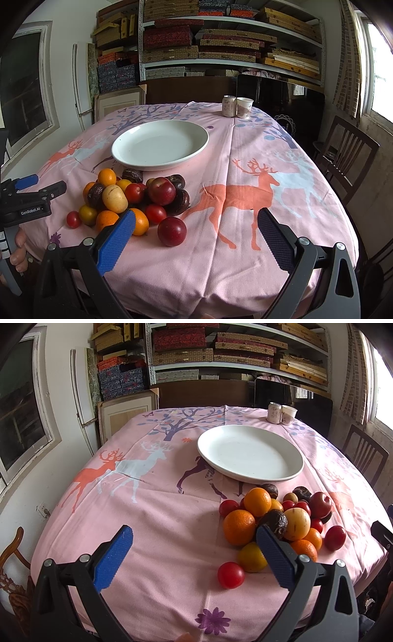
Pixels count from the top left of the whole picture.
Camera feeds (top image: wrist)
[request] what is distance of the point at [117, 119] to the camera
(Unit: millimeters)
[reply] around 640 mm
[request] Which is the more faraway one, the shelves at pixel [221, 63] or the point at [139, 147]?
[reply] the shelves at pixel [221, 63]
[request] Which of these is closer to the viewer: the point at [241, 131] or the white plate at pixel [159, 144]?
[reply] the white plate at pixel [159, 144]
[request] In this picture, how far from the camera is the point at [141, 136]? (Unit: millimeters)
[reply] around 444 mm
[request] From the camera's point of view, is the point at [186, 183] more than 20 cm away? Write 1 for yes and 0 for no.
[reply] 1
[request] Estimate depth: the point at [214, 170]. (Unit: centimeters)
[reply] around 32.1 cm
